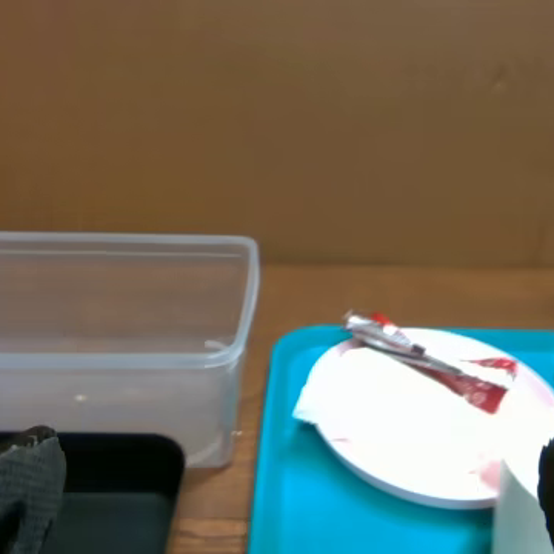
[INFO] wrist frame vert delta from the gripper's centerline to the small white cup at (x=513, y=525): Down by 5.0 inches.
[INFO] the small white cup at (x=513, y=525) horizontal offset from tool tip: Right by 3.7 inches.
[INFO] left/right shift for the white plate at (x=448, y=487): Right by 3.6 inches.
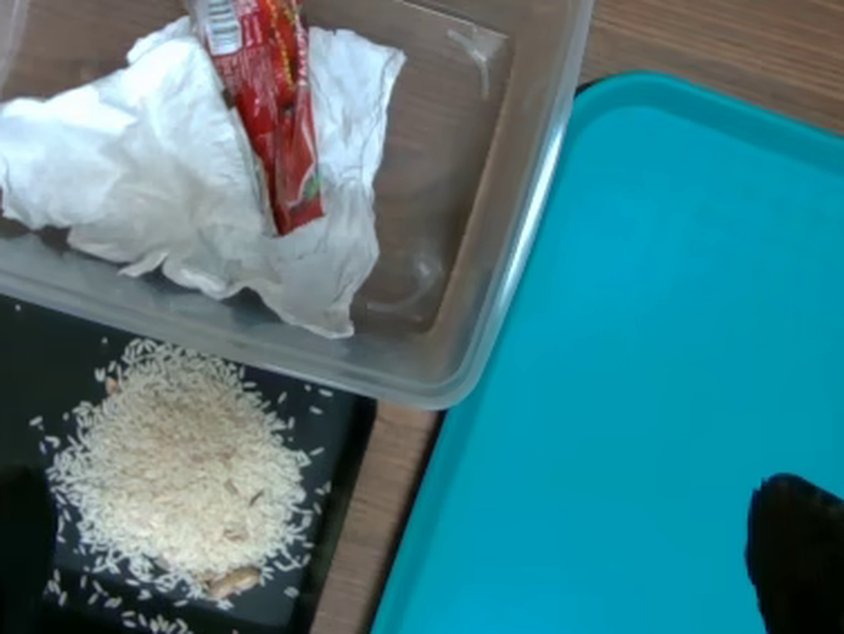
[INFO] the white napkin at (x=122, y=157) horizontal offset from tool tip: Left by 5.4 inches.
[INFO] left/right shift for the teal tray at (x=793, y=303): Right by 7.9 inches.
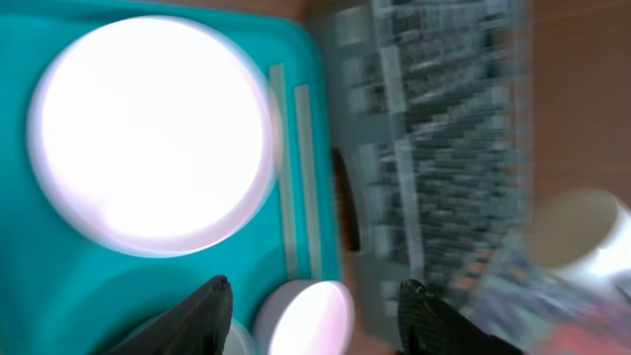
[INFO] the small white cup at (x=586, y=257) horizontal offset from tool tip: Right by 10.8 inches.
